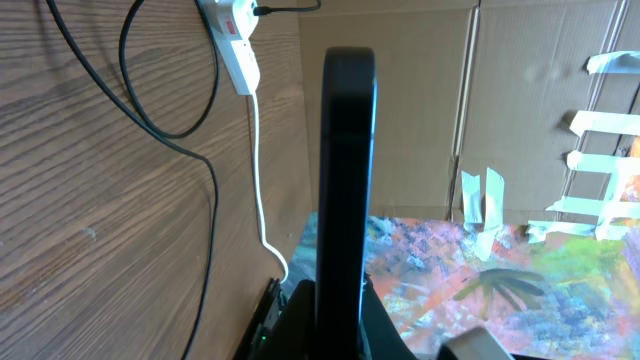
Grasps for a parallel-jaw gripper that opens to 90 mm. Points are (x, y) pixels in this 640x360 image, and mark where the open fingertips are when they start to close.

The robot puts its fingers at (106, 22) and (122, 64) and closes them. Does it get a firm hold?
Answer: No

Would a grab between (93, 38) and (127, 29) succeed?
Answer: Yes

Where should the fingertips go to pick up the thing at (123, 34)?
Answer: [[100, 49], [128, 39]]

